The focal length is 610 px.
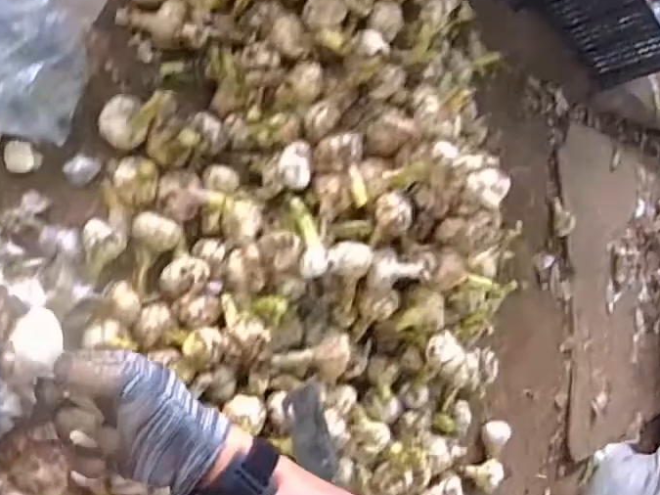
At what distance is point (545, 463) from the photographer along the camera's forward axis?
1.122m

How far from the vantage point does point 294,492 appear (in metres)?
0.355

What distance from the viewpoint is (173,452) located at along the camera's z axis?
1.125 ft

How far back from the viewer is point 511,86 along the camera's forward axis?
113.2 cm

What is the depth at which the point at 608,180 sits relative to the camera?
1.370 m

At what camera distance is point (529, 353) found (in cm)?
109.8

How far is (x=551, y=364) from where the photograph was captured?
1.135m
